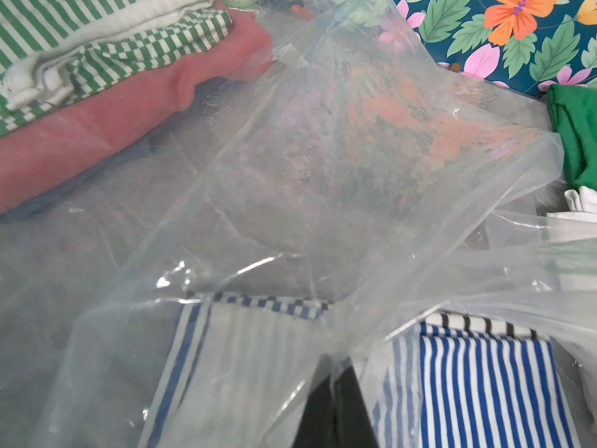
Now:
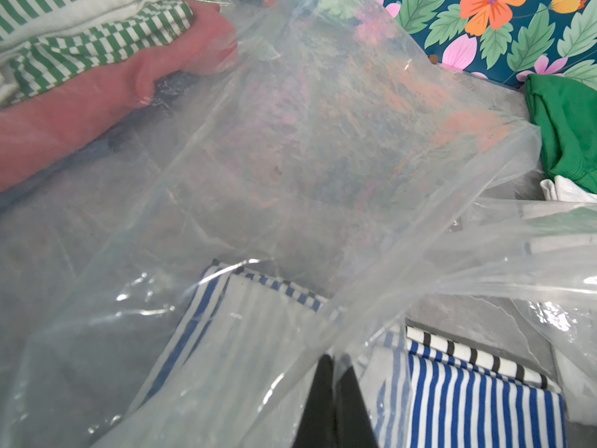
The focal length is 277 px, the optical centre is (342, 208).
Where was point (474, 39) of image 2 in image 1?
[497, 48]
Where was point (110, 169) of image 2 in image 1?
[150, 168]
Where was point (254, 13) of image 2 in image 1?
[284, 20]
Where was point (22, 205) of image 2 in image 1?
[70, 201]
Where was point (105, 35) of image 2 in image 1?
[151, 42]
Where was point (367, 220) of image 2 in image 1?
[392, 225]
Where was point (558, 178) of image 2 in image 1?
[583, 188]
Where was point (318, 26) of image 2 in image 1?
[346, 35]
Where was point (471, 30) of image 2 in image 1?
[495, 40]
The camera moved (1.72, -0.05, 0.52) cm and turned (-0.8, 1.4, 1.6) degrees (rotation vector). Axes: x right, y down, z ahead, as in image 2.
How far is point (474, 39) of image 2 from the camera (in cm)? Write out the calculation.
In image 1: (497, 48)
Lens distortion: small, but non-square pixels can throw off triangulation
Depth ≈ 36.6 cm
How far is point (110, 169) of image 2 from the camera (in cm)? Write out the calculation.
In image 1: (150, 168)
Lens distortion: small
With the camera's turn undone = (150, 168) rotated by (0.8, -1.4, -1.6) degrees = (138, 169)
Disparity in x = 138 - 110 = 28 px
Pixels from centre = 138 - 342 = -204 px
Depth = (focal length × move right - pixels from centre × move ahead) / disparity = (277 × 1.72 - (-204) × 0.52) / 28 = (476.44 - (-106.08)) / 28 = 582.52 / 28 = 20.8 cm
